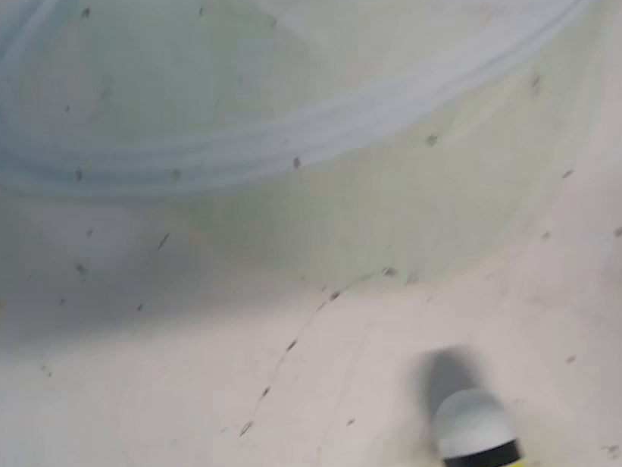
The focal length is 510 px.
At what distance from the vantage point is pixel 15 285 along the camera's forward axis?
0.174 m

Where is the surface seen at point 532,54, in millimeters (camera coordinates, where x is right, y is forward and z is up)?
(88, 198, 66)

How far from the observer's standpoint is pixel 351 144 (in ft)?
0.618

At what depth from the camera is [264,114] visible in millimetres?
186

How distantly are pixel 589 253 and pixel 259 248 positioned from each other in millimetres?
130

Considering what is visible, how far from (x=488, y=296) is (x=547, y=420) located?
0.051 metres

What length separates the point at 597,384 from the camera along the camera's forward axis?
0.193 metres

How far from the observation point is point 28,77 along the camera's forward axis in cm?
17.8

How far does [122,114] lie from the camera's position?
0.181 m

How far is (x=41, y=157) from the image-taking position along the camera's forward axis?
0.177m

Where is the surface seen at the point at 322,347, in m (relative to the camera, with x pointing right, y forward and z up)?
(0.005, 0.183, -0.039)

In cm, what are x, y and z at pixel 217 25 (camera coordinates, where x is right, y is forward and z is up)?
(-3.3, 18.6, 6.9)

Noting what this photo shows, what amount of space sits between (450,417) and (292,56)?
13.6cm

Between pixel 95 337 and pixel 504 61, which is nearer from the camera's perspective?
pixel 95 337

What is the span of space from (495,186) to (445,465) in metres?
0.100

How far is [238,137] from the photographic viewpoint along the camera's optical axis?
0.605ft

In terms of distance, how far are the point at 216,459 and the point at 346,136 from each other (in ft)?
0.380

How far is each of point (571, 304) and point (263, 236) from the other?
0.123 metres

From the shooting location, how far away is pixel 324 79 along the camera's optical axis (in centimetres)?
18.9

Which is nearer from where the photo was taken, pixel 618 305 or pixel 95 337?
pixel 95 337
